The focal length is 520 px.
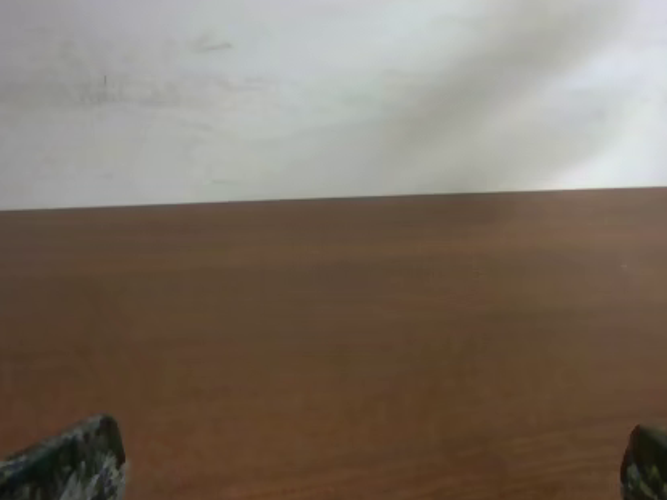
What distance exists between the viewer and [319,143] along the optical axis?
60.2 centimetres

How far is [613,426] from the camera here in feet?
1.020

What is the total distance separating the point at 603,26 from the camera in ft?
1.850

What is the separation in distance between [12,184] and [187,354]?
35.1 centimetres

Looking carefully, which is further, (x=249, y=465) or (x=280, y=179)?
(x=280, y=179)

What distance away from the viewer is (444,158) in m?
0.622

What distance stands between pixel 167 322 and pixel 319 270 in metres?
0.137

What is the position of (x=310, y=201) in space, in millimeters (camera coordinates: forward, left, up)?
(619, 25, 56)

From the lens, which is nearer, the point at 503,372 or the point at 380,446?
the point at 380,446

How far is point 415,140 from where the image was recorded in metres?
0.609

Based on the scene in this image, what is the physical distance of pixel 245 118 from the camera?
22.91 inches

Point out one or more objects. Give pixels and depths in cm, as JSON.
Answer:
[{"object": "pale wall", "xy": [383, 84], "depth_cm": 57.6}]

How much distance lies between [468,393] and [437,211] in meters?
0.292

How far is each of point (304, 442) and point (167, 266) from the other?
249mm

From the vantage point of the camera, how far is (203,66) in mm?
554

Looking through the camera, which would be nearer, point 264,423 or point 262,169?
point 264,423

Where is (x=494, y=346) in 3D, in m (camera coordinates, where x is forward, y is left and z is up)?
(0.384, -0.122, -0.073)

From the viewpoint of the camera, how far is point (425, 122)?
0.600 metres
